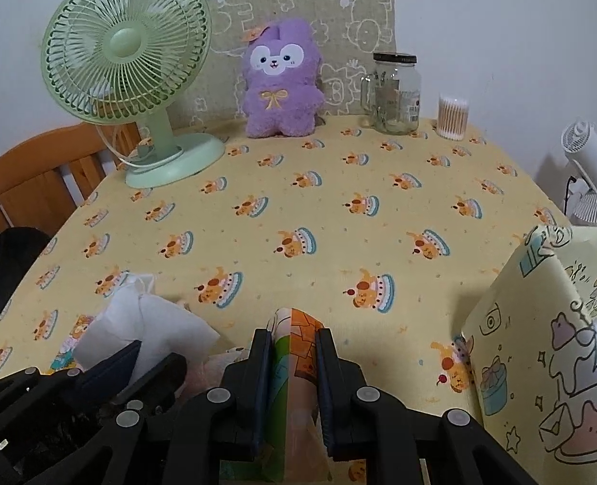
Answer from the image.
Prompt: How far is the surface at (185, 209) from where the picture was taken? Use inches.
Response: The depth is 12.9 inches.

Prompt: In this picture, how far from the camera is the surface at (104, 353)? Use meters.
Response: Looks like 0.138 meters.

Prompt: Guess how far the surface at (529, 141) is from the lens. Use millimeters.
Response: Somewhere near 541 millimeters.

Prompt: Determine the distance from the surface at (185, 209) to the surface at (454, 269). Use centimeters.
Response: Looks like 28.9 centimeters.

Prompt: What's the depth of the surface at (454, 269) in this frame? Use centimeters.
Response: Estimated at 22.0 centimeters.

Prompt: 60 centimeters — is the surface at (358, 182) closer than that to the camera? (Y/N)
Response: Y

